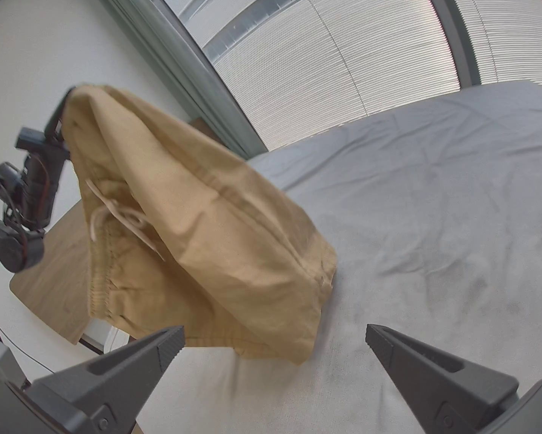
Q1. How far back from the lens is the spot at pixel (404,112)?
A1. 71.1 cm

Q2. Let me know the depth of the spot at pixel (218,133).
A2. 135.1 cm

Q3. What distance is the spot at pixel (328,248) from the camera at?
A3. 28.6 cm

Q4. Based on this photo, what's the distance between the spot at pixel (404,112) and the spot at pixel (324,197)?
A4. 64.1 cm

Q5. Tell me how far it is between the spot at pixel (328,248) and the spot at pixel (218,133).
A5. 133.7 cm

